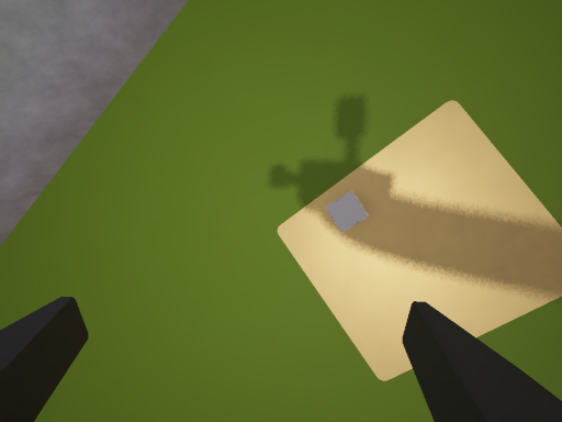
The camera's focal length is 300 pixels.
Estimate how far point [64, 12] lies from the cube at [347, 211] in the physical scene. Measure in centimetres. Number only.
52.7

Estimate how far from the lens the cube at [347, 211] is. Measure in centimetres. Number only.
37.0

What depth would a depth sensor at the camera report for point [371, 123] in centimetres? Number only.
39.1

how far is point [537, 187] from point [371, 123] in real life
Measure in centimetres. Number only.
20.0

Estimate the camera's range to point [146, 160]. Measure in centimetres. Number only.
50.0

Tell me the distance from the viewpoint to point [447, 266]. Measure in centimetres. Number only.
37.6

Which is closer: point [537, 187], point [64, 12]?
point [537, 187]

